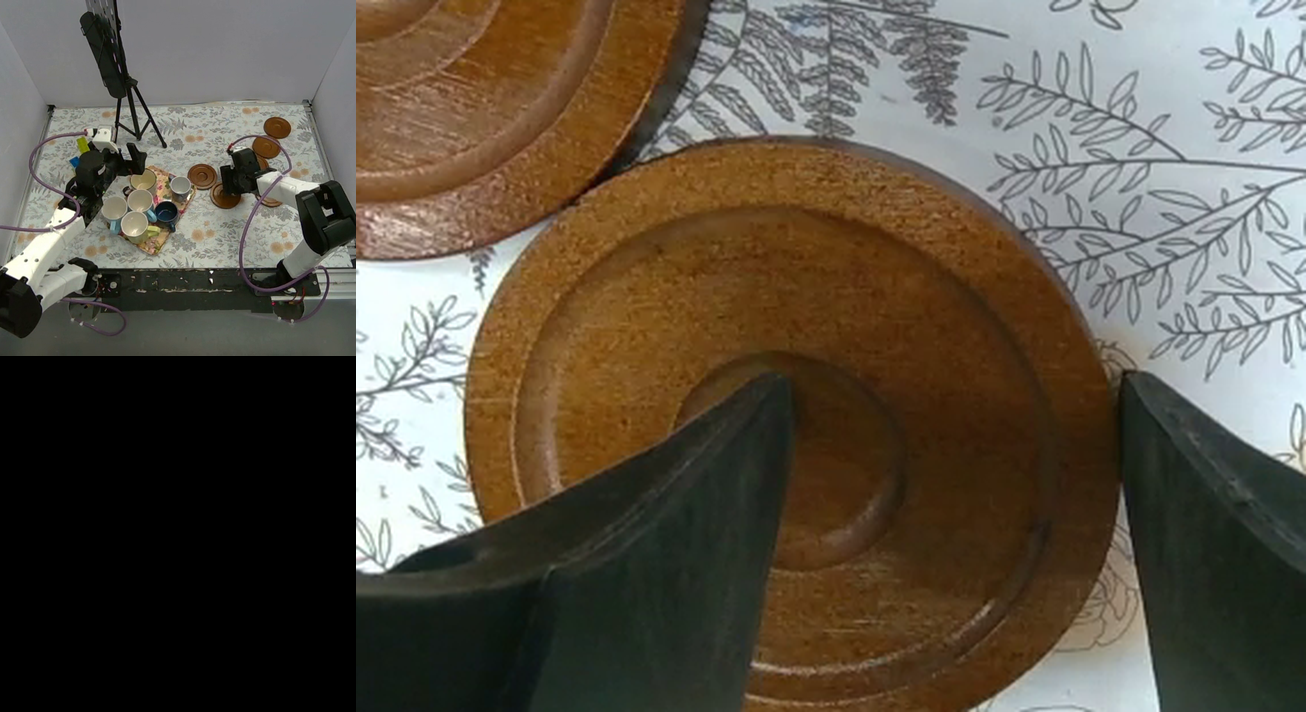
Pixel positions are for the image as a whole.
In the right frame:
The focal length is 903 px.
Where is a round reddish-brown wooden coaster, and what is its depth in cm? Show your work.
Position in the image: (893, 268)
Endpoints: (569, 213), (1055, 640)
Size in pixels = sqrt((1055 - 569)^2 + (640 - 213)^2) = 647 px
Real size: about 10.6 cm
Depth = focal length * real size / size in pixels = 903 * 10.6 / 647 = 14.8 cm
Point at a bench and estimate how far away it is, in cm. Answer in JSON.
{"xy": [1144, 63], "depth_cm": 13.8}
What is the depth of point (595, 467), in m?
0.153
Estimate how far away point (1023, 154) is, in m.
0.142
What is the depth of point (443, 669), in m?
0.051
